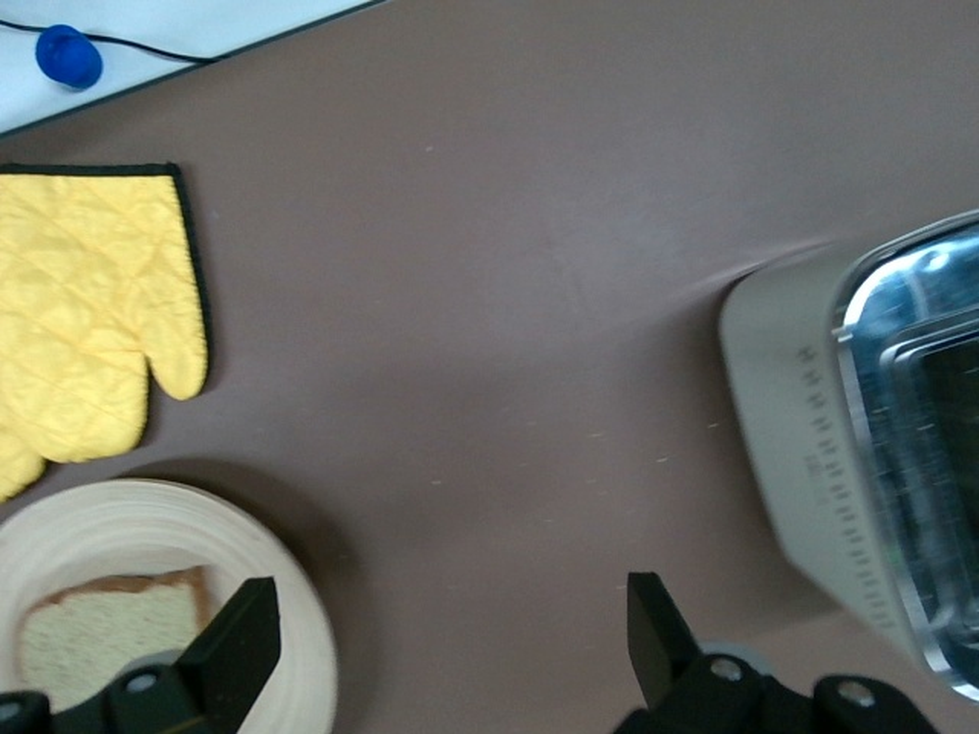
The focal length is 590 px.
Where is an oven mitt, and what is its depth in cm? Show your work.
Pixel: (100, 298)
Endpoints: (103, 168), (103, 456)
Size in the image = 456 − 168 = 288 px
True size ≈ 22.2 cm
Depth = focal length × true size ÷ size in the image = 590 × 22.2 ÷ 288 = 45.5 cm
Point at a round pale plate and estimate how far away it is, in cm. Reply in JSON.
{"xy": [86, 534], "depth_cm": 45.1}
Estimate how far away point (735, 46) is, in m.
0.446
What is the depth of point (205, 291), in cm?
46.4
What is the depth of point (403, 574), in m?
0.484
